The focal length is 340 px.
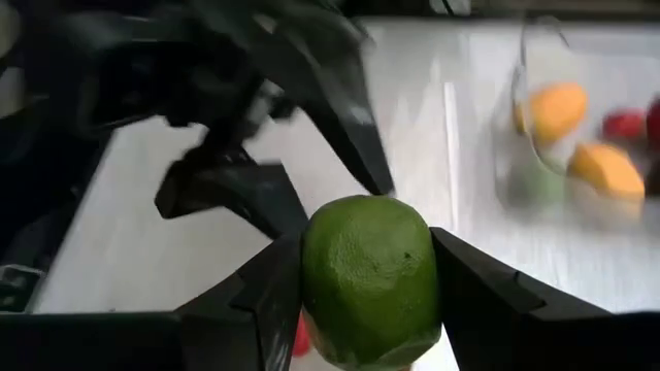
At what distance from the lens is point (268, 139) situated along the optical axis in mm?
402

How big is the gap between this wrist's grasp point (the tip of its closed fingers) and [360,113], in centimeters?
5.0

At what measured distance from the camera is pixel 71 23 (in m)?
0.11

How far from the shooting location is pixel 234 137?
0.17m

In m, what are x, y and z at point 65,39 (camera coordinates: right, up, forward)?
(-0.093, 0.052, 0.116)

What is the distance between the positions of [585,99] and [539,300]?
14.48 inches

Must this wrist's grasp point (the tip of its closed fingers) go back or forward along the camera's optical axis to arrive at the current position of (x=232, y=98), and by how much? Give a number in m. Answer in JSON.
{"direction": "forward", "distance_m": 0.046}

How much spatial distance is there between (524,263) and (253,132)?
11.15 inches

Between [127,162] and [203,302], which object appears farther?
[127,162]

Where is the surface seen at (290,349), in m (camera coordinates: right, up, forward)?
(-0.011, -0.041, 0.086)

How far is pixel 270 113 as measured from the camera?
17.6cm

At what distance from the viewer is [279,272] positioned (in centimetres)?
7.5

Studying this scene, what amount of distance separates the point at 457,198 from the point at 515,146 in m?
0.09

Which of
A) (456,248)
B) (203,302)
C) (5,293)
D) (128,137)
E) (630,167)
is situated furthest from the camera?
(128,137)

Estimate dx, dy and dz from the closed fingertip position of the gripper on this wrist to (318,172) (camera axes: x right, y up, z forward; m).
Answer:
(-0.028, 0.036, 0.269)

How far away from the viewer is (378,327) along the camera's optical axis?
8.2cm

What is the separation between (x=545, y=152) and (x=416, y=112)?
0.468 feet

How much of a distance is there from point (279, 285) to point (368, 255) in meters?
0.02

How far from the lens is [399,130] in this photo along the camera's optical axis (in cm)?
39.1

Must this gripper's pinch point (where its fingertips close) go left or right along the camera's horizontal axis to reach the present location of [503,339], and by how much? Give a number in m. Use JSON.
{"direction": "right", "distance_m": 0.022}

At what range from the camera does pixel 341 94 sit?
0.13 metres

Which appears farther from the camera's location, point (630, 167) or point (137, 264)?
point (137, 264)

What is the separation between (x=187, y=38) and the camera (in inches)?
5.56

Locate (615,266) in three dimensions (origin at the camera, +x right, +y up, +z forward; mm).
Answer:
(262, -73, 309)

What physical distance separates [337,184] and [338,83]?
0.25 m

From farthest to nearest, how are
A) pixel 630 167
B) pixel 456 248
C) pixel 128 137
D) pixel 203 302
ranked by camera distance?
pixel 128 137 > pixel 630 167 > pixel 456 248 > pixel 203 302
